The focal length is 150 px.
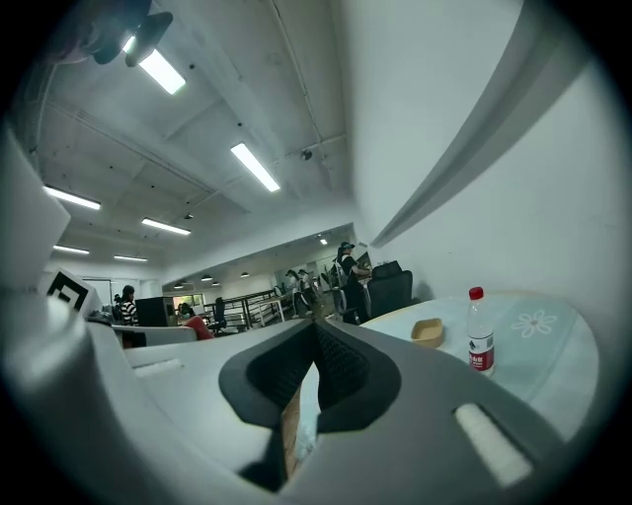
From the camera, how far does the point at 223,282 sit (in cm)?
546.7

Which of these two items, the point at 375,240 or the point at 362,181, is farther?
the point at 375,240

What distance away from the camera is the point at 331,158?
8.499ft

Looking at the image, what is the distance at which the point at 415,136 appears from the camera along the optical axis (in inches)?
26.95

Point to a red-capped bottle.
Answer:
(479, 343)

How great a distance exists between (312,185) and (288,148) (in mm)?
1348

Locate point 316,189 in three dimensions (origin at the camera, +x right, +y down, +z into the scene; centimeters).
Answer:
(-0.2, -154.1, 372.9)

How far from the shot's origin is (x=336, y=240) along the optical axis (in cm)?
535.6

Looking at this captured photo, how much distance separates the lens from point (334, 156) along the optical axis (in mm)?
2556

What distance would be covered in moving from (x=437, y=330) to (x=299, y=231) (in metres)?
3.50

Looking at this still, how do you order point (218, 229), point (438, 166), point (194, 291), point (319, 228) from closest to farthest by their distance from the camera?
point (438, 166)
point (319, 228)
point (218, 229)
point (194, 291)

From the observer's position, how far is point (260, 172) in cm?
215.1

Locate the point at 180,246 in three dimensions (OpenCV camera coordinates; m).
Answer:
(-5.245, -0.113, 4.577)

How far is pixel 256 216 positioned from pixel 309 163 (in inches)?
87.71

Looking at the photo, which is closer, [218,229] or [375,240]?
[375,240]

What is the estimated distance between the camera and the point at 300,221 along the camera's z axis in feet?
12.42

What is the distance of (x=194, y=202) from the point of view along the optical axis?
3.10m

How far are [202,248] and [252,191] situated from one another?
113.10 inches

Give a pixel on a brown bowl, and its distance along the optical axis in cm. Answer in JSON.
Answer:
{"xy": [429, 333], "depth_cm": 47.9}
